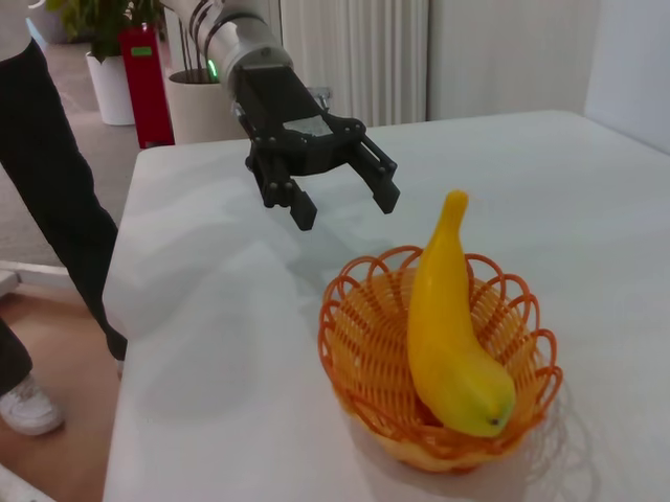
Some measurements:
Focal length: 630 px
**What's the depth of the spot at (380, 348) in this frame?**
Approximately 15.1 inches.

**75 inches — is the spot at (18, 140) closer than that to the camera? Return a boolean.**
true

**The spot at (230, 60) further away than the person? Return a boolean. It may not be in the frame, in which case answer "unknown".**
false

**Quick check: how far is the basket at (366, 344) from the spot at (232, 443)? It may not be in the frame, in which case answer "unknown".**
approx 3.8 inches

